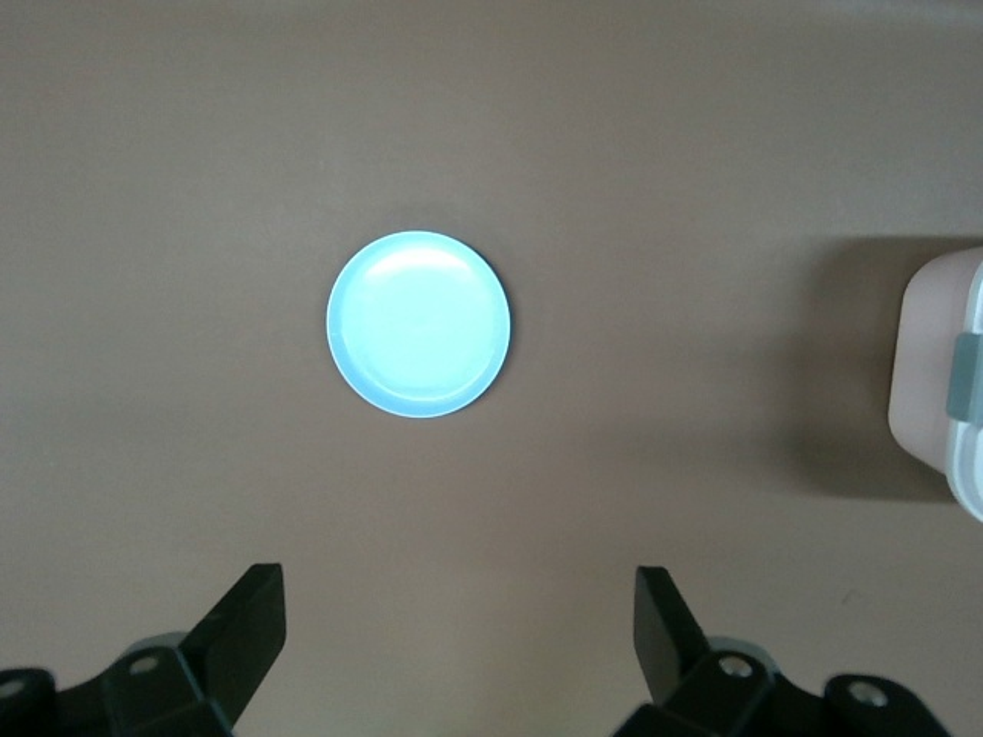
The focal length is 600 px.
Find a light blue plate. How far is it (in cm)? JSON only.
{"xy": [418, 306], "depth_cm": 60.0}
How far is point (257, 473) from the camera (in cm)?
65.1
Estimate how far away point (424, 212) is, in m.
0.592
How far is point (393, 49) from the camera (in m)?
0.571
